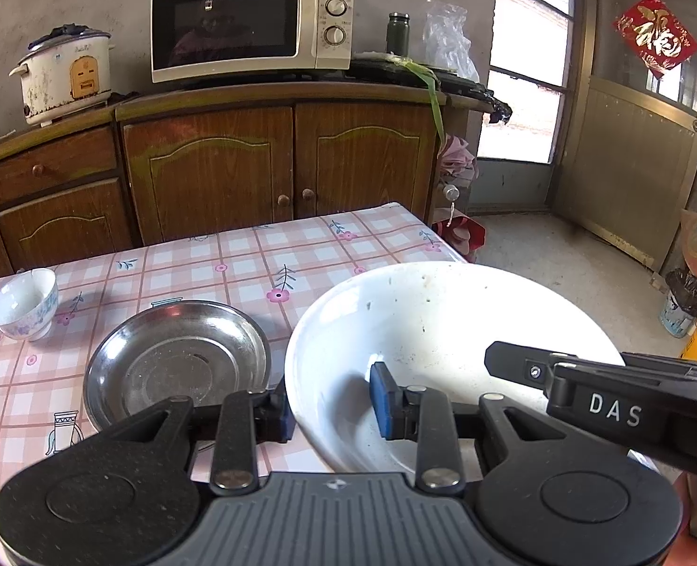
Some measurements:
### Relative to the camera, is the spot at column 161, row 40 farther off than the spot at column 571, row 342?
yes

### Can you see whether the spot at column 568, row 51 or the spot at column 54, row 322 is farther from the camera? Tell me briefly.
The spot at column 568, row 51 lies farther out.

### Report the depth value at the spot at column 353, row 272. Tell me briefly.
The depth is 0.539 meters.

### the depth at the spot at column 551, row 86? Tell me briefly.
It's roughly 1.616 meters from the lens.

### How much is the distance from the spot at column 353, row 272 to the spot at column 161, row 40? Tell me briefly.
Estimated: 0.658 meters.

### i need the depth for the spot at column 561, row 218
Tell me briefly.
That's 2.004 meters.

